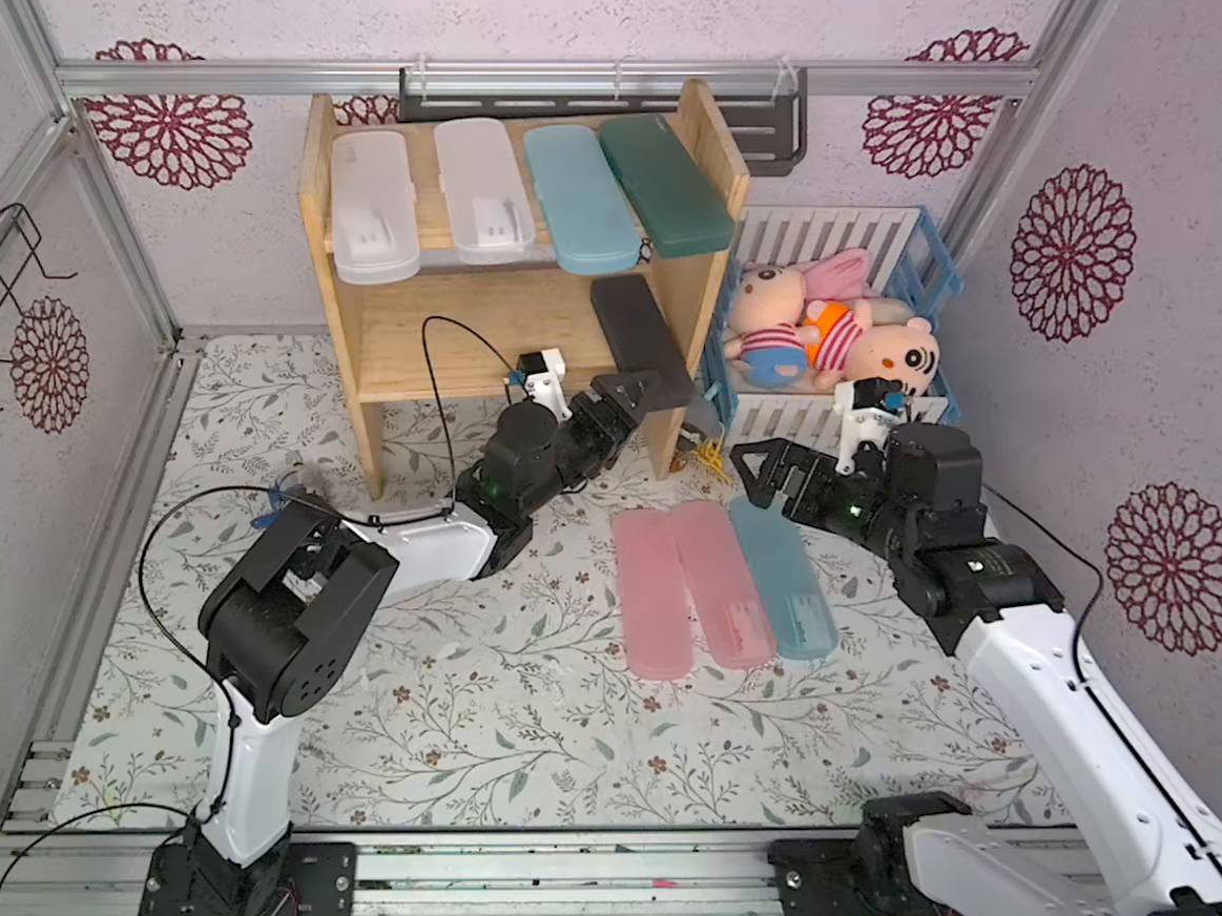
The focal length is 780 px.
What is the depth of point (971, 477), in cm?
58.1
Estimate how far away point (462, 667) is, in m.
0.898
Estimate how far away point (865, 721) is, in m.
0.858
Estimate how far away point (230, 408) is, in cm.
114.6
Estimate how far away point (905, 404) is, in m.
0.683
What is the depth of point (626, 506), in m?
1.035
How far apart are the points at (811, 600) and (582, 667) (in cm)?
28.6
